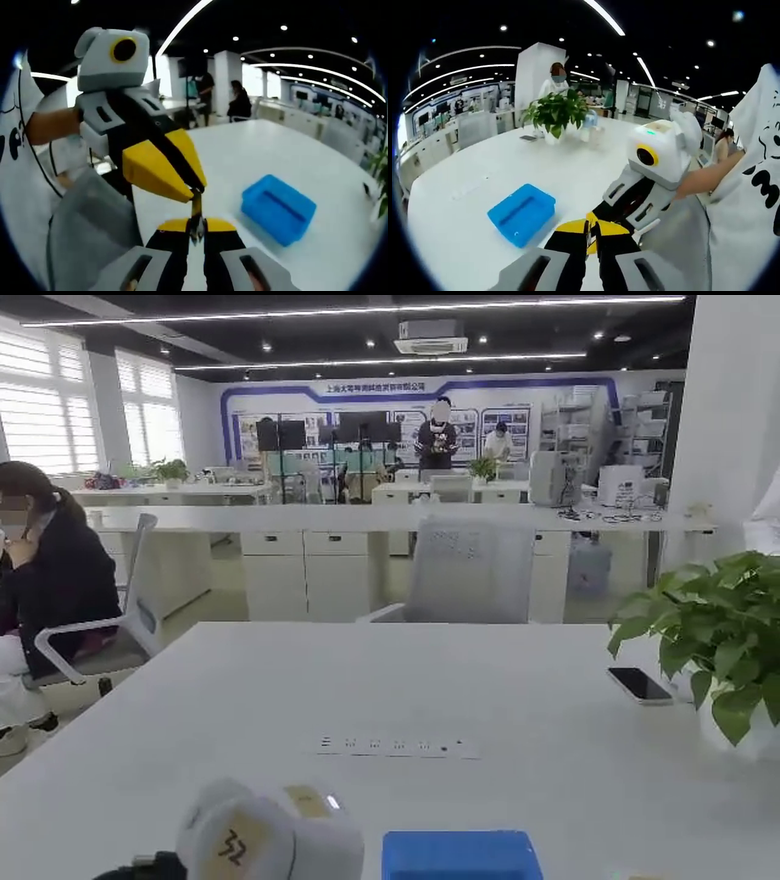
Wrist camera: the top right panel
### What's the depth of the spot at pixel [608, 217] in this frame? Round it. Spell it out.
fifteen centimetres

### How far off is the spot at pixel [507, 172] from the spot at pixel [537, 239]? Round it. Spell it out.
thirty-five centimetres

### Determine whether the spot at pixel [537, 239] is positioned at a distance of less than 20 centimetres from the camera.
no

### Let me know the depth of the spot at pixel [507, 172]. Round it. Spell it out.
forty-seven centimetres

### I want to know how far the spot at pixel [582, 188] is from the camera. Round it. Spell it out.
forty-five centimetres

### Tell me the distance from the camera to the spot at pixel [499, 78]. Round it. Spell it out.
three hundred six centimetres

### How far off is the spot at pixel [582, 188] from the spot at pixel [519, 98]? Round it. Spell it out.
three hundred forty centimetres

